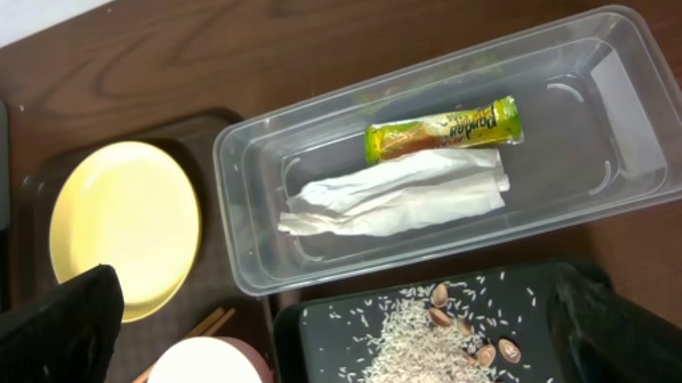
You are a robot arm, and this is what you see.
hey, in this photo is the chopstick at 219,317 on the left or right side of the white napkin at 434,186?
Left.
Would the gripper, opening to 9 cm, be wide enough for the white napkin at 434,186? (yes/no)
Yes.
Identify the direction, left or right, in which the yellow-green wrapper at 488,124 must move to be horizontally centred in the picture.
Left.
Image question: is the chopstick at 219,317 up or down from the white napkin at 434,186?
Down.
